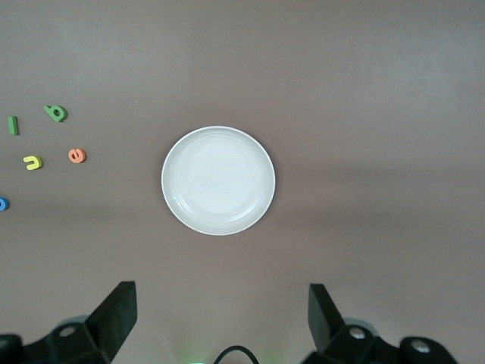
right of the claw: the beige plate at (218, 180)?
No
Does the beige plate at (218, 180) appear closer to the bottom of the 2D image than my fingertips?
No.
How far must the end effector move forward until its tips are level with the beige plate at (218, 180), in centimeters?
It's 37.5 centimeters.
